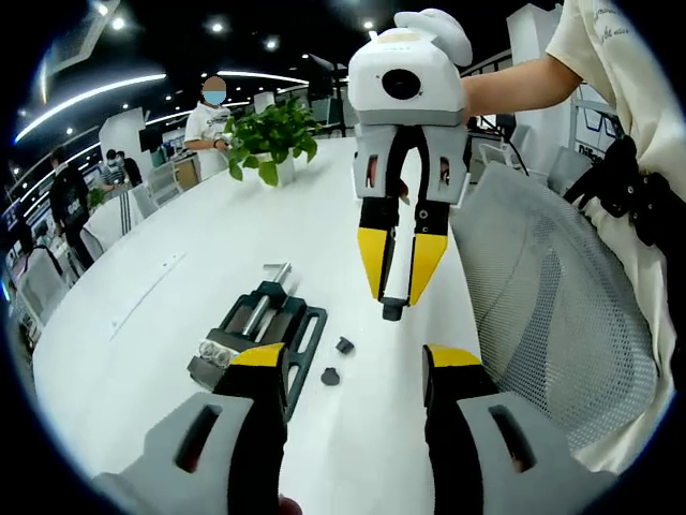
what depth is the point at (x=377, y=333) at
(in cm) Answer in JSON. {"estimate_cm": 24.5}
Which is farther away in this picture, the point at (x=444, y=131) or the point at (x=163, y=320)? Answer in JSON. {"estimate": "point at (x=163, y=320)"}
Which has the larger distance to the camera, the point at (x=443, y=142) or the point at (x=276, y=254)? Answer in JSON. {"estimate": "point at (x=276, y=254)"}
